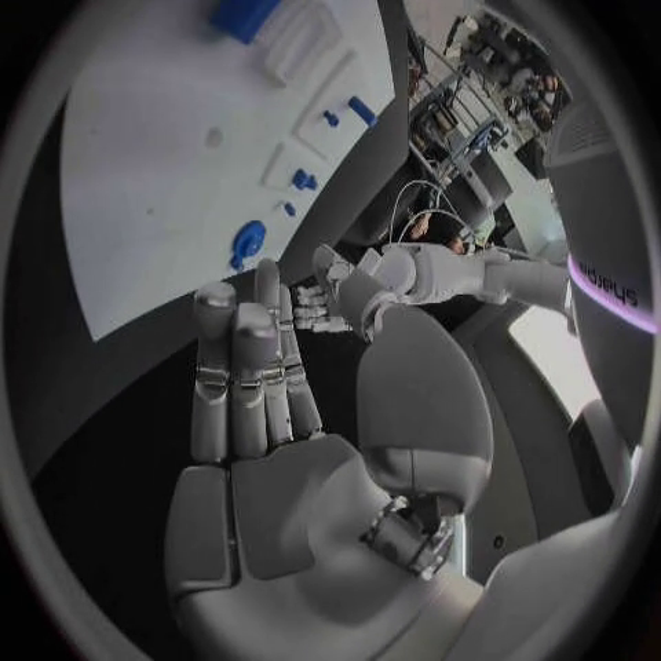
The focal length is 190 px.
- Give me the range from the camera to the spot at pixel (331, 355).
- 48.6 inches
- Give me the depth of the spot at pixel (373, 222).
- 54.4 inches
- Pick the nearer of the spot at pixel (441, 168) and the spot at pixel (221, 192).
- the spot at pixel (221, 192)
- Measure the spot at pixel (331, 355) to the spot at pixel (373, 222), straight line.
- 36.5 inches
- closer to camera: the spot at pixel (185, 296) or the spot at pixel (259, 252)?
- the spot at pixel (185, 296)
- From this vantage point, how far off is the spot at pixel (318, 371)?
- 42.9 inches
